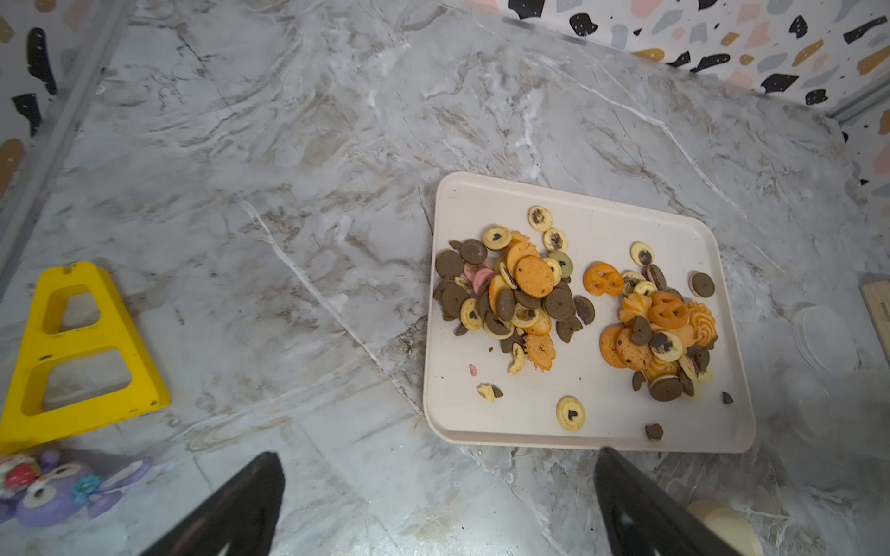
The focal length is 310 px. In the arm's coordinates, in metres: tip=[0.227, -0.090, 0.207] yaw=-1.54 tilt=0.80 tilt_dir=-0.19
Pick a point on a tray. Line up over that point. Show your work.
Tray: pixel (601, 423)
Going straight down, the gripper lands at: (389, 418)
Offset right in the image ≈ 0.217 m
Offset up in the image ≈ -0.008 m
Image right, in the arm's axes = (cos(yaw), sin(yaw)) = (cos(-1.54), sin(-1.54)) = (0.031, -1.000)
Image up, in the arm's axes = (-sin(yaw), cos(yaw)) = (1.000, 0.031)
Move = offset right × image right + offset up × image up = 0.217 × (0.031, -1.000) + (-0.008) × (1.000, 0.031) = (-0.001, -0.217) m
Target = tip + move = (0.227, -0.090) + (-0.001, -0.217) = (0.226, -0.307) m
Distance to move = √((-0.001)² + (-0.217)²) = 0.217 m
Lined up already (within 0.02 m)? 0.217 ≥ 0.02, so no
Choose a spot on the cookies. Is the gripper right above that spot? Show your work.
Cookies: pixel (525, 293)
Going straight down, the gripper lands at: (389, 418)
Offset right in the image ≈ 0.131 m
Offset up in the image ≈ 0.112 m
Image right, in the arm's axes = (cos(yaw), sin(yaw)) = (cos(-1.54), sin(-1.54)) = (0.031, -1.000)
Image up, in the arm's axes = (-sin(yaw), cos(yaw)) = (1.000, 0.031)
Move = offset right × image right + offset up × image up = 0.131 × (0.031, -1.000) + 0.112 × (1.000, 0.031) = (0.116, -0.128) m
Target = tip + move = (0.227, -0.090) + (0.116, -0.128) = (0.343, -0.218) m
Distance to move = √(0.116² + (-0.128)²) = 0.173 m
Lined up (within 0.02 m)? 0.173 ≥ 0.02, so no
